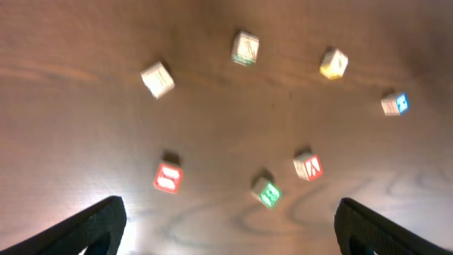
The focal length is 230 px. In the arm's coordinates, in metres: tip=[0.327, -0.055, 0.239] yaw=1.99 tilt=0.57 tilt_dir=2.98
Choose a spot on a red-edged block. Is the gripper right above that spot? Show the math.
Red-edged block: at (168, 176)
Going straight down, the gripper lands at: (169, 152)
Gap right in the picture: about -0.004 m
Gap up in the picture: about -0.028 m
Picture right, in the arm's axes = (cos(yaw), sin(yaw)) = (cos(1.99), sin(1.99)) = (-0.407, 0.913)
Picture up, in the arm's axes = (-sin(yaw), cos(yaw)) = (-0.913, -0.407)
Move = gap right * picture right + gap up * picture up = -0.004 * (-0.407, 0.913) + (-0.028) * (-0.913, -0.407) = (0.027, 0.008) m
Goal = tip + move = (0.327, -0.055) + (0.027, 0.008) = (0.354, -0.047) m
Length of the move = sqrt(0.027^2 + 0.008^2) = 0.028 m
Lined up (within 0.02 m)? 0.028 >= 0.02, so no
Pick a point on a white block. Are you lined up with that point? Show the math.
White block: at (333, 68)
Going straight down, the gripper lands at: (169, 152)
Gap right in the picture: about 0.262 m
Gap up in the picture: about 0.139 m
Picture right, in the arm's axes = (cos(yaw), sin(yaw)) = (cos(1.99), sin(1.99)) = (-0.407, 0.913)
Picture up, in the arm's axes = (-sin(yaw), cos(yaw)) = (-0.913, -0.407)
Move = gap right * picture right + gap up * picture up = 0.262 * (-0.407, 0.913) + 0.139 * (-0.913, -0.407) = (-0.234, 0.183) m
Goal = tip + move = (0.327, -0.055) + (-0.234, 0.183) = (0.093, 0.128) m
Length of the move = sqrt((-0.234)^2 + 0.183^2) = 0.297 m
Lined up (within 0.02 m)? 0.297 >= 0.02, so no
